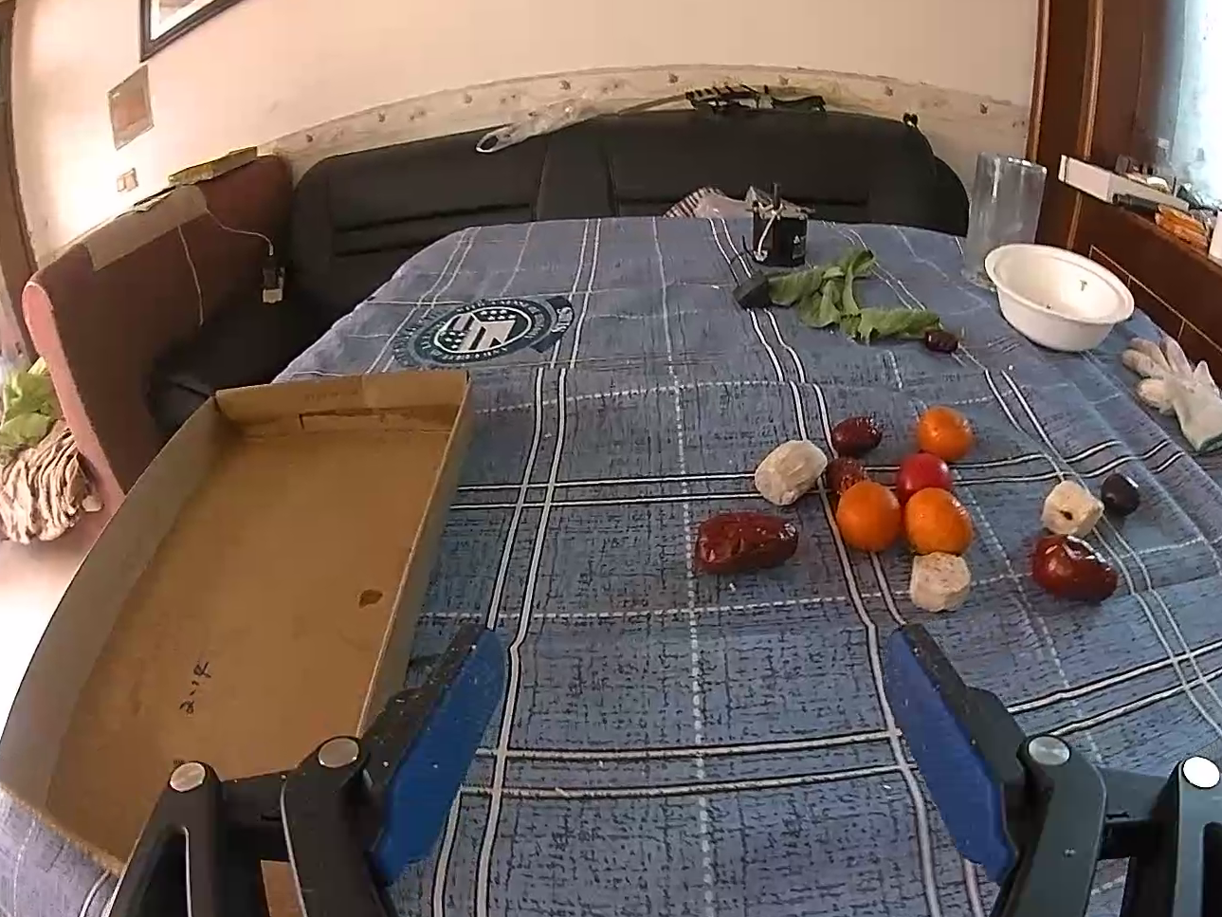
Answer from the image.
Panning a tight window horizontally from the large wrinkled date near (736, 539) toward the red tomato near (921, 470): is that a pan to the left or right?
Right.
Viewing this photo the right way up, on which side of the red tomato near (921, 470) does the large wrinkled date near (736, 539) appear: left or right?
Left.
